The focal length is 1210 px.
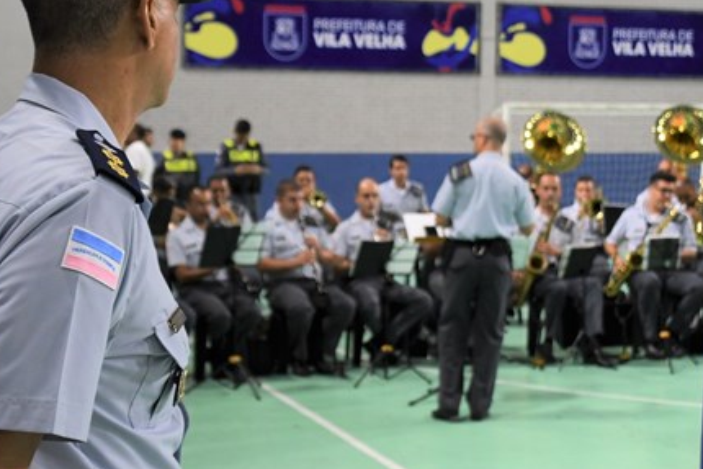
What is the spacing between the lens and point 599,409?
921cm

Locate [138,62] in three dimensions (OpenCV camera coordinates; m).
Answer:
(-0.34, -0.28, 1.96)

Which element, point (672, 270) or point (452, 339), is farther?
point (672, 270)

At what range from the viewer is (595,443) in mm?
8090

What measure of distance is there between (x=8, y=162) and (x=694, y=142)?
12146 mm

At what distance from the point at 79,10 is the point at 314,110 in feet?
59.7

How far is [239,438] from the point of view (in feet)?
27.3

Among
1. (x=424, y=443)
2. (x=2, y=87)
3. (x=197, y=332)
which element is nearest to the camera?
(x=424, y=443)

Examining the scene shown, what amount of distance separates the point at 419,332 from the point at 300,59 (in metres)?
9.35

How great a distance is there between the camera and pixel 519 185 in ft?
28.5

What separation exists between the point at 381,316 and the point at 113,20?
925 centimetres

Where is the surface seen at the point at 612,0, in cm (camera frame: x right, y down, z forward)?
(459, -411, 2105)

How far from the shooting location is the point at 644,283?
1134cm

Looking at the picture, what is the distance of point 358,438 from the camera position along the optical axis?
27.2ft

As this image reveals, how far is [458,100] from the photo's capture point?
20.6m

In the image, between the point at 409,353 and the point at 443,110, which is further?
the point at 443,110

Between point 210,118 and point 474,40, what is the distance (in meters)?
4.75

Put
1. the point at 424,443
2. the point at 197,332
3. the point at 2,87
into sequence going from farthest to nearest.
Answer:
the point at 2,87
the point at 197,332
the point at 424,443

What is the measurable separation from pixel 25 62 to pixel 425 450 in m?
12.5

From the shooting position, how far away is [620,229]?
470 inches

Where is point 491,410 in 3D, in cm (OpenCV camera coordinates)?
(107, 134, 918)

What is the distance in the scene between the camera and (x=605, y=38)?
2103 cm

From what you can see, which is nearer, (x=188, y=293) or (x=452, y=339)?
(x=452, y=339)
